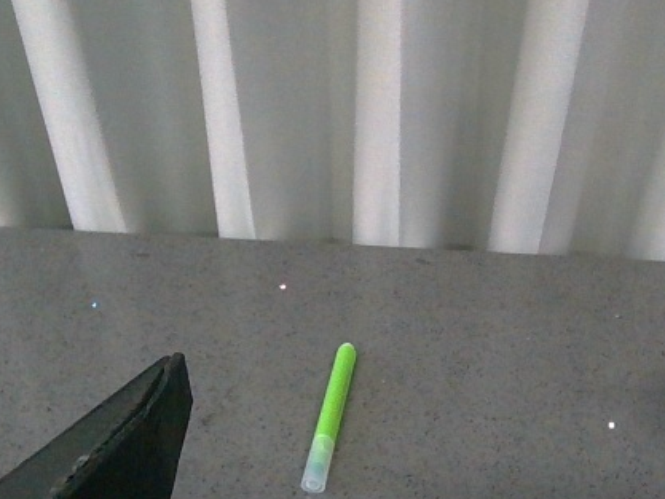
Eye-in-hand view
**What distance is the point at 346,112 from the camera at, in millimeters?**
Approximately 639 millimeters.

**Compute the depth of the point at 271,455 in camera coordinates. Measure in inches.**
Around 17.4 inches.

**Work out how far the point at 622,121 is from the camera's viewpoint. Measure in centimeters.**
Roughly 60.6 centimeters from the viewpoint.

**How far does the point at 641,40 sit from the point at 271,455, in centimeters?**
Somewhere around 48.0 centimeters.

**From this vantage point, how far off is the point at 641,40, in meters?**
Looks like 0.559 meters.

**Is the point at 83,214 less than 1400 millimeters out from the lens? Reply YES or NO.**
YES

